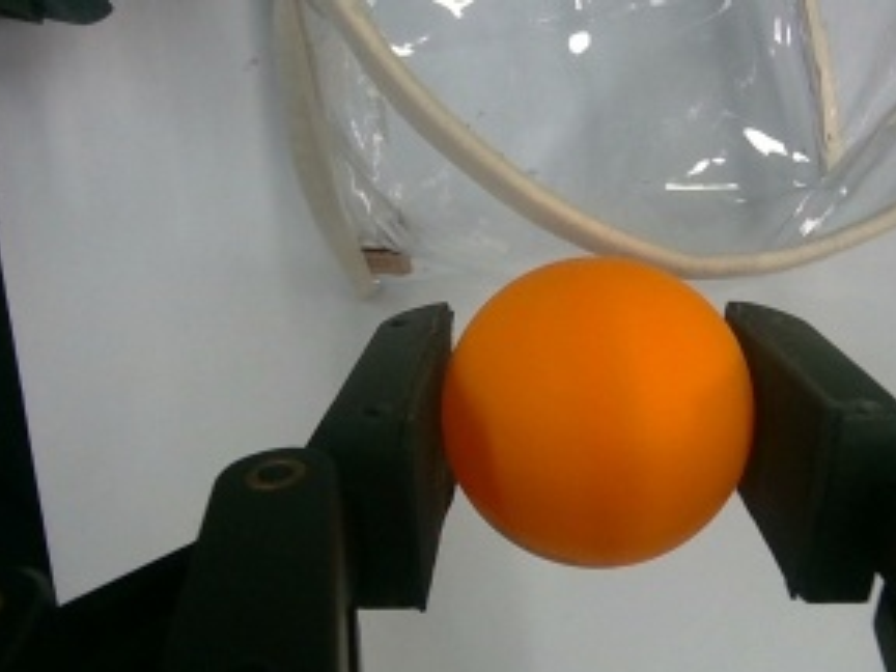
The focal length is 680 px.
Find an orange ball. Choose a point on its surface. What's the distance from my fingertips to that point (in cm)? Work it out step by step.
Where the fingertips would meet: pixel (593, 412), depth: about 11.2 cm
Orange ball: pixel (598, 387), depth: about 8.5 cm
Ahead = object depth - fingertip depth = 8.5 - 11.2 = -2.7 cm
Right of the fingertips: about -0.2 cm
Down from the fingertips: about -0.5 cm
Straight-line distance = sqrt(ahead^2 + right^2 + down^2) = sqrt((-2.7)^2 + (-0.2)^2 + (-0.5)^2) = 2.8 cm
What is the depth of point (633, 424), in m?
0.08
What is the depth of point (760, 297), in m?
0.32
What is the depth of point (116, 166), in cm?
31.7
